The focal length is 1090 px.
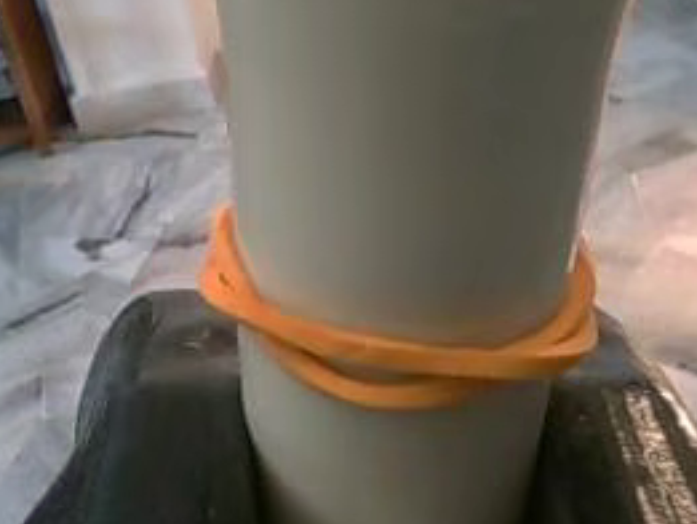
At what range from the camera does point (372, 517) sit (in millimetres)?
70

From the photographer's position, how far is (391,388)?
6.3 cm

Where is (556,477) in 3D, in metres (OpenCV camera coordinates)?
(0.014, 0.015, 0.076)

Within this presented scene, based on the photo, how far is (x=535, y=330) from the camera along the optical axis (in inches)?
2.58

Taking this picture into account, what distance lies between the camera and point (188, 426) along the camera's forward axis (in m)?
0.075

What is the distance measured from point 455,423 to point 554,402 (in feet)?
0.050

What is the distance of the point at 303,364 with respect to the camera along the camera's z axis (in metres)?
0.064

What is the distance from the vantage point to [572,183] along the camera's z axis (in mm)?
65

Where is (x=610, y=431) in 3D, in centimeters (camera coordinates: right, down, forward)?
(1.8, 1.2, 7.7)

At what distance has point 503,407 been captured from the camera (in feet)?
0.221

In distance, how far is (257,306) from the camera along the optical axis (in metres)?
0.065
